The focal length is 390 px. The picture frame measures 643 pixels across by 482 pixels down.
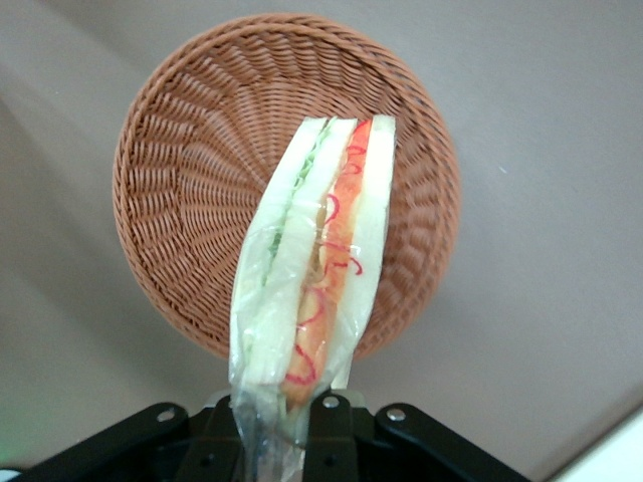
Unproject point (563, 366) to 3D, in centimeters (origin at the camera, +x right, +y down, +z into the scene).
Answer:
(22.4, 11.2, 36.3)

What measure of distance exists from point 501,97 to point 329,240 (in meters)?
0.262

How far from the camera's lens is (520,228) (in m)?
0.344

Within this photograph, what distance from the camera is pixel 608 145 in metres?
0.321

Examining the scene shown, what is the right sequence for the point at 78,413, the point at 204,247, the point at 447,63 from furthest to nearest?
the point at 78,413, the point at 204,247, the point at 447,63

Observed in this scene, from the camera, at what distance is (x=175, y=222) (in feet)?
1.238

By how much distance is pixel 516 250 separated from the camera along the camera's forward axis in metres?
0.348

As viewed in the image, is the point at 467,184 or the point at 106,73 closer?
the point at 467,184

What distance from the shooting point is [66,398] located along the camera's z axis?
0.460 m

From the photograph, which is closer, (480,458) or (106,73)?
(480,458)

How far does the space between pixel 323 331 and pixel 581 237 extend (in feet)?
1.009

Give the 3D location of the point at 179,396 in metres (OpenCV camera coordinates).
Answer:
(-0.163, 0.168, 0.435)

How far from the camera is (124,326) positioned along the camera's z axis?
42.9cm

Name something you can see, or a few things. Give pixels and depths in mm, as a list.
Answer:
- sandwich (312,271): 140 mm

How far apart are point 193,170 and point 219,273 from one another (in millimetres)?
102

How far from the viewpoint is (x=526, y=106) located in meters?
0.324

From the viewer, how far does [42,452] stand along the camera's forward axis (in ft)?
1.579

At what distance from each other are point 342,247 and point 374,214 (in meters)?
0.021
